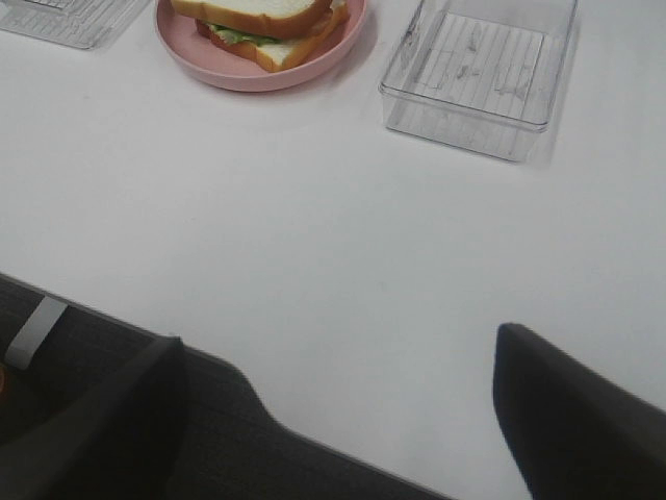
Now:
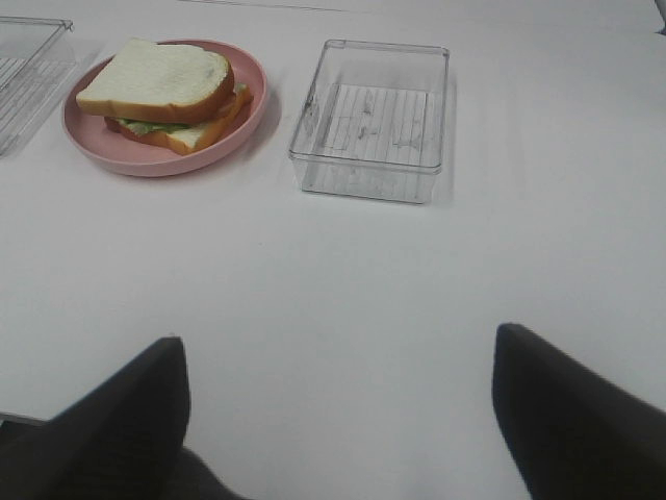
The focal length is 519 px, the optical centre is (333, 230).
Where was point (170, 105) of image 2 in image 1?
[263, 16]
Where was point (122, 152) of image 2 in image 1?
[209, 60]
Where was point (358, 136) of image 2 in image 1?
[457, 76]
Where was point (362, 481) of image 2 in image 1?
[402, 438]
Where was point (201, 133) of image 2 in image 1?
[290, 51]
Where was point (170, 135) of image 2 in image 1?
[258, 49]
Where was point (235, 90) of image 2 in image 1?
[332, 6]
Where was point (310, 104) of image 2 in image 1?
[411, 33]
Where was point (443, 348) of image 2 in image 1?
[510, 322]
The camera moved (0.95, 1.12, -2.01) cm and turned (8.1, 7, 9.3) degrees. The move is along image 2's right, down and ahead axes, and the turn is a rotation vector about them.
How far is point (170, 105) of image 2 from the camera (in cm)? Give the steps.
Match in image 1: (263, 16)
Lens distortion: small
Without the rotation = (263, 16) rotated by (-8.1, -7, -9.3) degrees = (174, 112)
Disparity in y = 112 − 105 = 7 px, too small to triangulate
Estimated depth ≈ 48.9 cm
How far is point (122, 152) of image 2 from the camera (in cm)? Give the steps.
Match in image 1: (209, 60)
Lens distortion: small
Without the rotation = (209, 60) rotated by (-8.1, -7, -9.3) degrees = (125, 160)
Disparity in y = 160 − 152 = 8 px, too small to triangulate
Estimated depth ≈ 51.5 cm
